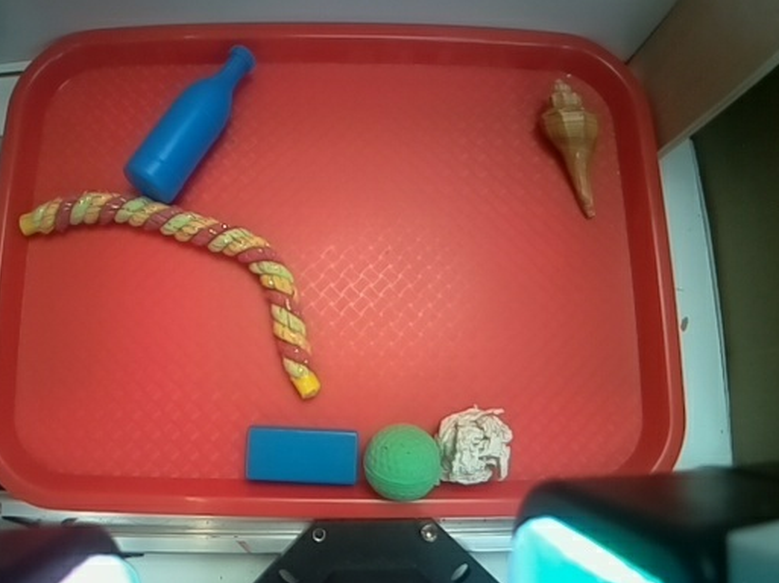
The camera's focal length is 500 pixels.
Operator: Can you estimate how wide the blue bottle near (186, 125) actually is? Tell me briefly.
Robot: About 3.5 cm.
